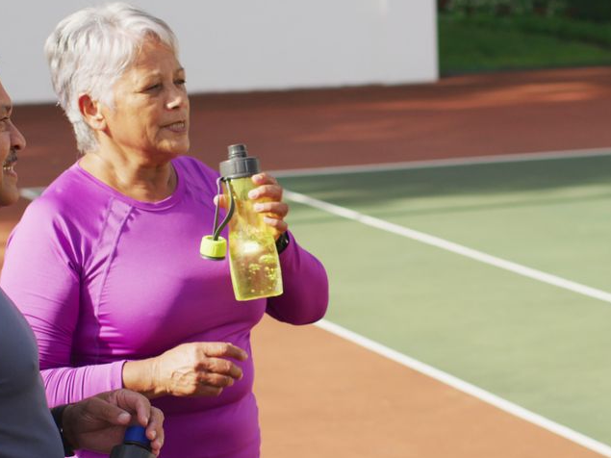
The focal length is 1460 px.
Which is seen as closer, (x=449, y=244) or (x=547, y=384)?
(x=547, y=384)

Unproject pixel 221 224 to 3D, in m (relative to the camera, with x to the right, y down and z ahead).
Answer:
(-0.18, -0.01, 3.20)

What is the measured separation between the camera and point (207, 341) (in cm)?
338

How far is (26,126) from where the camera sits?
806 inches

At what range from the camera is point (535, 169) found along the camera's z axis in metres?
15.0

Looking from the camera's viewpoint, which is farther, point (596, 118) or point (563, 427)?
point (596, 118)

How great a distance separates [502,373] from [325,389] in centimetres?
94

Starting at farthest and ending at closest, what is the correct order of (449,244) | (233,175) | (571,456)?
(449,244) → (571,456) → (233,175)

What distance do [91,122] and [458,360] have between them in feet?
15.8

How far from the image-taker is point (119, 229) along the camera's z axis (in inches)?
129

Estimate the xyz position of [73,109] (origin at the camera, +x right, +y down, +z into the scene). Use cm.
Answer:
(-54, -28, 341)

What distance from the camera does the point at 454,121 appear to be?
64.1 ft

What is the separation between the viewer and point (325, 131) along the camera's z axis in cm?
1893

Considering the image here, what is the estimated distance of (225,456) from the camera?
3.39 metres

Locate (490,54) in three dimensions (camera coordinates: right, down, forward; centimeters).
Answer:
(348, -329, 2757)

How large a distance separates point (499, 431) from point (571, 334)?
73.4 inches

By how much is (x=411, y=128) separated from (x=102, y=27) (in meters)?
15.8

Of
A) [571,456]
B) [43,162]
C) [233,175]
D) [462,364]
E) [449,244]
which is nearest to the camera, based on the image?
[233,175]

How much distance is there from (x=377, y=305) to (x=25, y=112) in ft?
47.0

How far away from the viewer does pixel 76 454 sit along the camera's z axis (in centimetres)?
331

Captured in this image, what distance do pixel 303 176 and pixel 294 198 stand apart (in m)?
1.51

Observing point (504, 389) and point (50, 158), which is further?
point (50, 158)

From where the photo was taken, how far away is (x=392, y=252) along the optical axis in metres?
10.9
